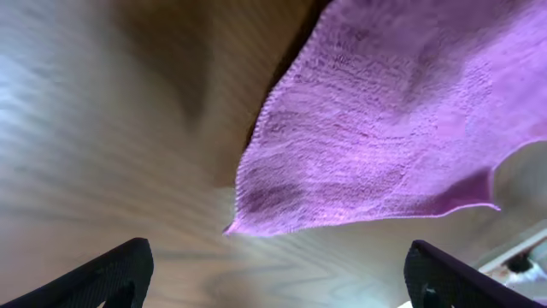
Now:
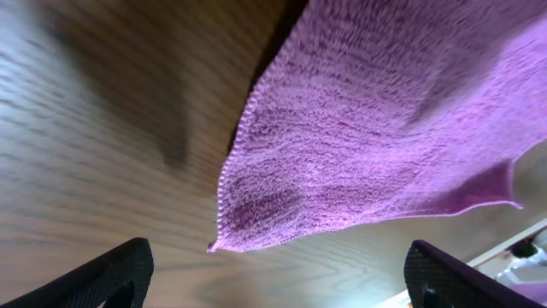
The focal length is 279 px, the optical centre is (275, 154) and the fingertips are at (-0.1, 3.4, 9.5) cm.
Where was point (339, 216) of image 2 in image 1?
[336, 211]
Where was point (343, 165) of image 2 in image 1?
[338, 164]
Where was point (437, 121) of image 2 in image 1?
[416, 126]
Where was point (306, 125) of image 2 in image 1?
[308, 126]
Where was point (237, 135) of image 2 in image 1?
[254, 131]
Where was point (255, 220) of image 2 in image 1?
[265, 206]
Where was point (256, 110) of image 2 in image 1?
[270, 111]
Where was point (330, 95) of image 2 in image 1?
[327, 101]
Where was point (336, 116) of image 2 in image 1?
[332, 119]
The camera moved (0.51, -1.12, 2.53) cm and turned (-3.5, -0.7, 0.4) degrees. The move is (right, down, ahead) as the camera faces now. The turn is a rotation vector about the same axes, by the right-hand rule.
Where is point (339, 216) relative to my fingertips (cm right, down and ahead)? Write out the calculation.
Same point in image 1: (336, 211)
Lens distortion: small
Without the rotation = (336, 211) rotated by (3.5, 0.7, -0.4) degrees = (339, 193)
Shift in y = 193 - 216 = -23 px
Pixels from centre = 193 - 154 = 39 px
Depth = (focal length * move down - pixels from centre * move ahead) / shift = (279 * (-1.12) - 39 * 2.53) / (-23) = (-312.48 - 98.67) / (-23) = -411.15 / (-23) = 17.9 cm
Right of the camera = (x - centre x) * depth / focal length = (339 - 275) * 17.9 / 279 = 4.1 cm
Down from the camera = (y - centre y) * depth / focal length = (216 - 154) * 17.9 / 279 = 4.0 cm
From the fingertips = (right, down, depth) - fingertips = (4.1, 4.0, 17.9) - (-0.1, 3.4, 9.5) = (4.2, 0.6, 8.4) cm
Between the fingers? no
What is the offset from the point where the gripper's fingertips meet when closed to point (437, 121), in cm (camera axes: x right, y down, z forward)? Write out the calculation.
Same point in image 1: (416, 126)
Lens distortion: small
Without the rotation = (416, 126) rotated by (3.5, 0.7, -0.4) degrees = (421, 107)
Shift in x = 421 - 437 = -16 px
Pixels from centre = 421 - 275 = 146 px
Depth = (focal length * move right - pixels from centre * move ahead) / shift = (279 * 0.51 - 146 * 2.53) / (-16) = (142.29 - 369.38) / (-16) = -227.09 / (-16) = 14.2 cm
Right of the camera = (x - centre x) * depth / focal length = (437 - 275) * 14.2 / 279 = 8.2 cm
Down from the camera = (y - centre y) * depth / focal length = (121 - 154) * 14.2 / 279 = -1.7 cm
From the fingertips = (right, down, depth) - fingertips = (8.2, -1.7, 14.2) - (-0.1, 3.4, 9.5) = (8.3, -5.1, 4.7) cm
Between the fingers? no
